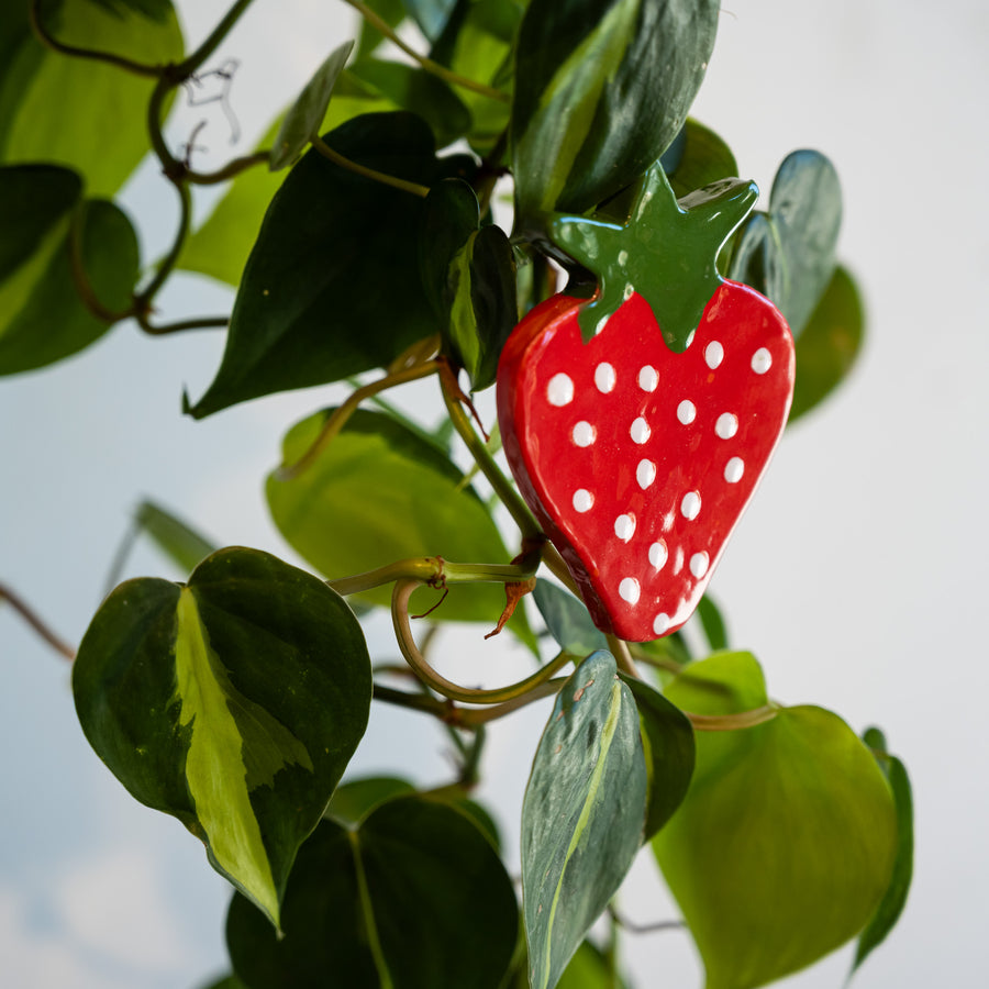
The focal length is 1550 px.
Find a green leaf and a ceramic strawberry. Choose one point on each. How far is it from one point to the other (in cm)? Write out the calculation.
Green leaf: at (228, 707), depth: about 30.8 cm
Ceramic strawberry: at (646, 406), depth: about 30.8 cm
Gap across the image: about 10.2 cm
Depth gap = 30.8 - 30.8 = 0.0 cm
Straight-line distance = sqrt(gap across the image^2 + depth gap^2) = sqrt(10.2^2 + 0.0^2) = 10.2 cm
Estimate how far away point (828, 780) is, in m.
0.395
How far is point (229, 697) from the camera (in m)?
0.308
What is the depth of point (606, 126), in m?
0.296
